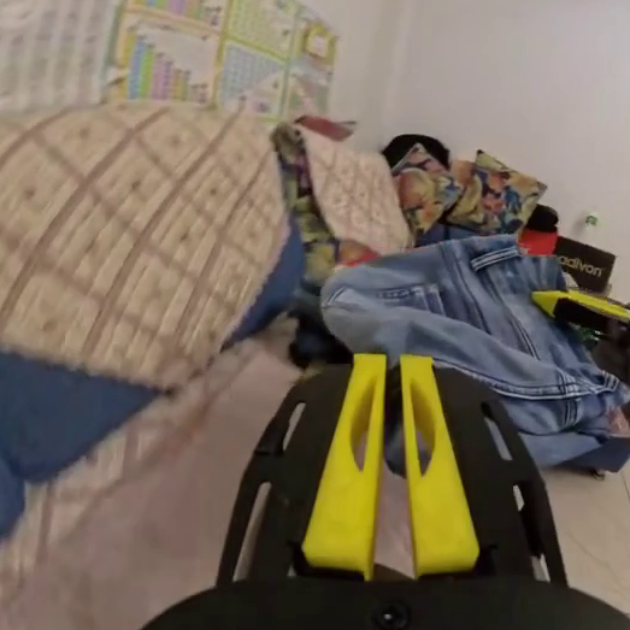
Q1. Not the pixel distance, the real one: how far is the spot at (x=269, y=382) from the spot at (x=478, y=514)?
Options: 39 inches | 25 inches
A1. 39 inches

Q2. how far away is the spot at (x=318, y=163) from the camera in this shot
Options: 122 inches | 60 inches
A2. 60 inches

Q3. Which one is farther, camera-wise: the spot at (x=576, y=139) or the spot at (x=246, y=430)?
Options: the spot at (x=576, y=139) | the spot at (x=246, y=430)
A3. the spot at (x=576, y=139)

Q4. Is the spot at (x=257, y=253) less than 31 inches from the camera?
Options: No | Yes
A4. No

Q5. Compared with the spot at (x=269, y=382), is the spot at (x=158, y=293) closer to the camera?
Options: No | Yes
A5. Yes

